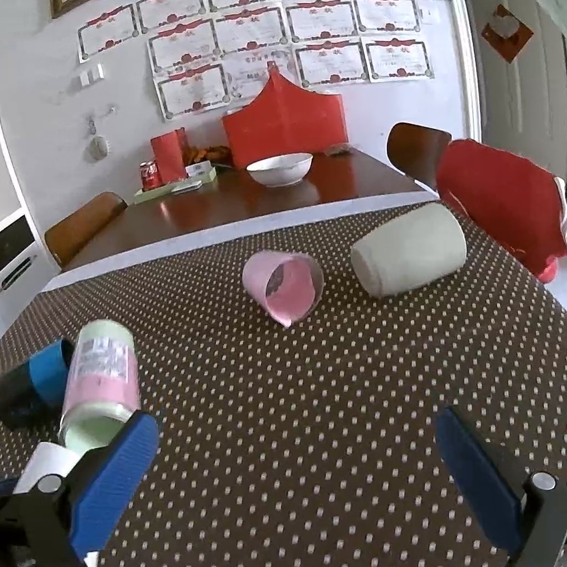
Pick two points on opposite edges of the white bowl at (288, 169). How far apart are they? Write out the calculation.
Physical size: about 14.7 cm
Edge pixels: (251, 177), (310, 165)
Apparent size = sqrt((310 - 251)^2 + (177 - 165)^2) = 60 px
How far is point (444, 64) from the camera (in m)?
1.069
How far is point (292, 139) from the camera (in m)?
1.064
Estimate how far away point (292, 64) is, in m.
1.076
